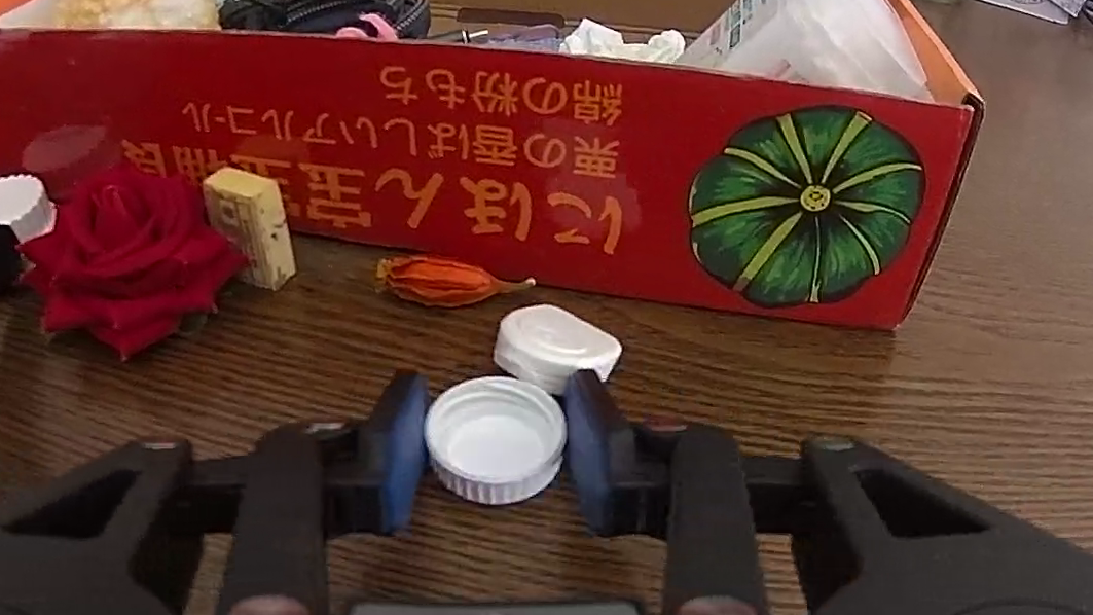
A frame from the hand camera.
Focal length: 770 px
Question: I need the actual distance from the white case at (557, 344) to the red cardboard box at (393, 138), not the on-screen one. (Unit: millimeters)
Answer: 67 millimeters

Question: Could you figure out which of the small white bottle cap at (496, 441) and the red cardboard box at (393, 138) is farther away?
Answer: The red cardboard box

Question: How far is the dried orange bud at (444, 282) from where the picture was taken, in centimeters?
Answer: 20.2 centimeters

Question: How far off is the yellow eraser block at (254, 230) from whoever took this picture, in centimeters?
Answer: 20.2 centimeters

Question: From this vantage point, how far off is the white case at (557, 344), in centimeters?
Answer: 17.6 centimeters

